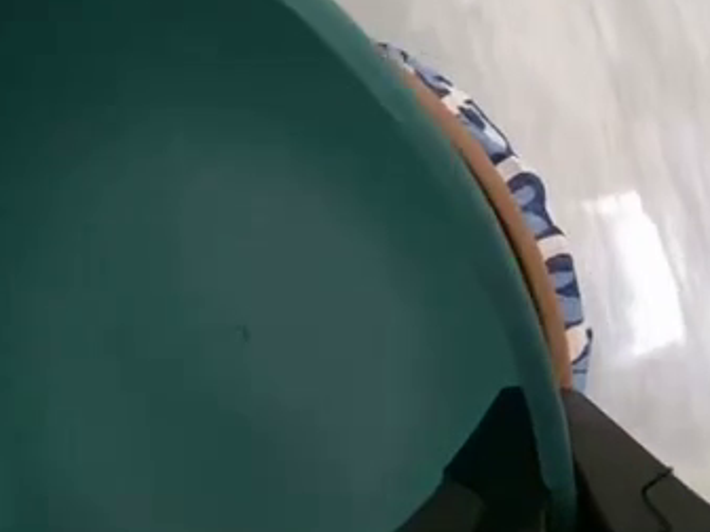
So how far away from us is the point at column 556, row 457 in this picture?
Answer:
approx. 7.5 centimetres
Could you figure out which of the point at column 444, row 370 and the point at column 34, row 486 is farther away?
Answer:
the point at column 34, row 486
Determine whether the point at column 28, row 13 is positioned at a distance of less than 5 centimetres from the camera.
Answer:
no
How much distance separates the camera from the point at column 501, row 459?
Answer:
approx. 7.6 centimetres
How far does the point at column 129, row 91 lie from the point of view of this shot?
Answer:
approx. 11.9 centimetres
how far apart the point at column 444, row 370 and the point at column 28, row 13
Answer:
approx. 8.4 centimetres
